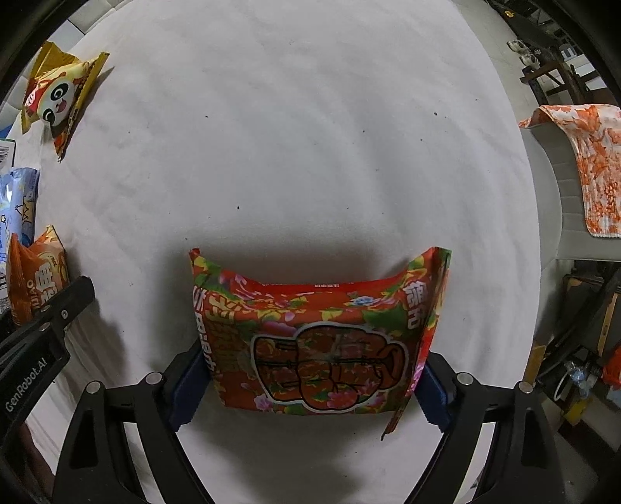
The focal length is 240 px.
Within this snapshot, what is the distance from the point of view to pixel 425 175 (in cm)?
9.1

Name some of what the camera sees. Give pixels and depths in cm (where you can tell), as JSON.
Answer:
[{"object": "red flowered snack bag", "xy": [322, 333], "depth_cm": 7.7}, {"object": "orange floral cloth", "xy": [582, 163]}, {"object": "orange bag", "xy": [37, 283]}]

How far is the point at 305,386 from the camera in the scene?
3.29 inches

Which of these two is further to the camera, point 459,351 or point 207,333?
point 459,351

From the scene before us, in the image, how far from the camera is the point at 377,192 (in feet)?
0.305

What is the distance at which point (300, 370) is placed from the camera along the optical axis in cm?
8.1

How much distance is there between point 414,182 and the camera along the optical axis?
0.092 m

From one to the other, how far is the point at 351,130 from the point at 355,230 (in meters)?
0.043

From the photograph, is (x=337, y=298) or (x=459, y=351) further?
(x=459, y=351)

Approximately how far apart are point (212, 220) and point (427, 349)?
0.098 metres

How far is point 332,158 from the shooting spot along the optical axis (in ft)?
0.297

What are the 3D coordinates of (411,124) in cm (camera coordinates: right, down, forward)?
(4.7, -6.3, 8.8)

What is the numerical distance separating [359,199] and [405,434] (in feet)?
0.472

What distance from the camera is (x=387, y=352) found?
7.7 centimetres

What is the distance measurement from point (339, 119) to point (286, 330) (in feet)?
0.283

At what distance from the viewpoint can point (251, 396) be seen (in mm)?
88

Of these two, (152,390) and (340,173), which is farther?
(340,173)

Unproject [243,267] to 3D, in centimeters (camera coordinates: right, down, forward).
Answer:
(-2.7, 0.2, 9.7)
